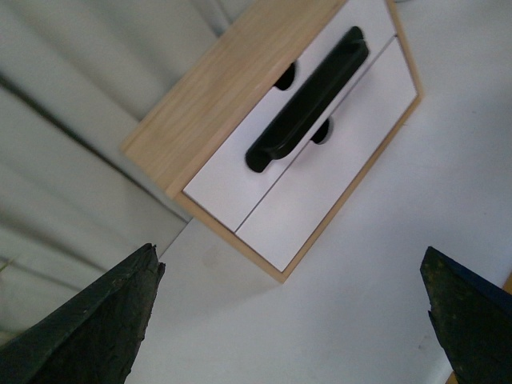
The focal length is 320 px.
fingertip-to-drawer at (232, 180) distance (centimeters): 23.5
